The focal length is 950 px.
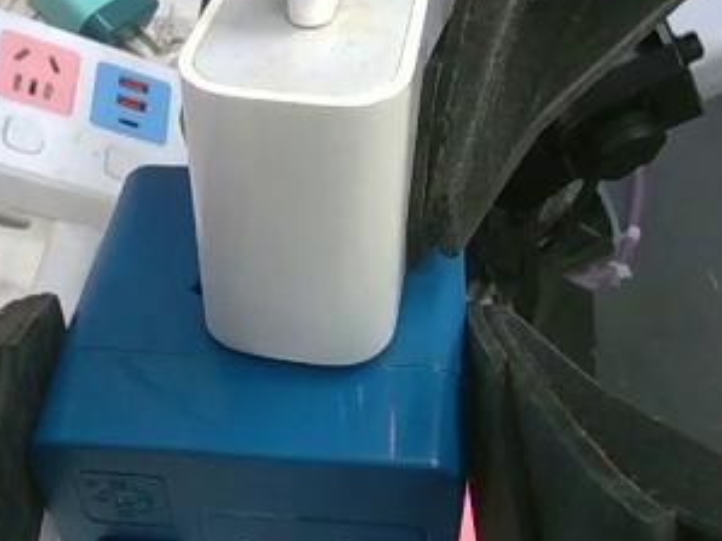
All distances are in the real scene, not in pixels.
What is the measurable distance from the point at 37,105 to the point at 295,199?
0.295 metres

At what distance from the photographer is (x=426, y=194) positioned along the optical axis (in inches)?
5.12

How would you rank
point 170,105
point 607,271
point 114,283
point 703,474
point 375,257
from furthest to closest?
point 607,271, point 170,105, point 114,283, point 375,257, point 703,474

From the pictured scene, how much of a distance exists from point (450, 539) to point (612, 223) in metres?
0.493

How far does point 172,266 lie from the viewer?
0.477ft

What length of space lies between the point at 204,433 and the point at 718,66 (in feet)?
1.187

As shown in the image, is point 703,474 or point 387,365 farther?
point 387,365

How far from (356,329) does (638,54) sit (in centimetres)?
34.4

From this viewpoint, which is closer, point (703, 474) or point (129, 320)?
point (703, 474)

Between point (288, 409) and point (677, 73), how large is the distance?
34.1cm

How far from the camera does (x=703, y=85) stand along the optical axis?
0.431 m

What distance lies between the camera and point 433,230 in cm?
13.3

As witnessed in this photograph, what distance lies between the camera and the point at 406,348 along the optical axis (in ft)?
0.434

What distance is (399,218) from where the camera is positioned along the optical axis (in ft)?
0.398

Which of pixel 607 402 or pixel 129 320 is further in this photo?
pixel 129 320

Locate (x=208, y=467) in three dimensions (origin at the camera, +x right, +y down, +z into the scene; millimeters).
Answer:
(-20, 25, 123)

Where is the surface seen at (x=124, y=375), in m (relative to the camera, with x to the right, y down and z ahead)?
(-0.033, 0.014, 0.130)

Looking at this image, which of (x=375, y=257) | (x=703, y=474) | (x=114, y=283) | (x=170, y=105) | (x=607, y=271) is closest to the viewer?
(x=703, y=474)

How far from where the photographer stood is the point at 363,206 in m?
0.112

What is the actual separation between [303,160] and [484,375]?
4.0 cm

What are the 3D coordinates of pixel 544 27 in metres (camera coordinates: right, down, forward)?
(0.028, -0.037, 0.143)

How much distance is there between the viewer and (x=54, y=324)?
0.463ft

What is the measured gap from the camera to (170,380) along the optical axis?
12.9 centimetres
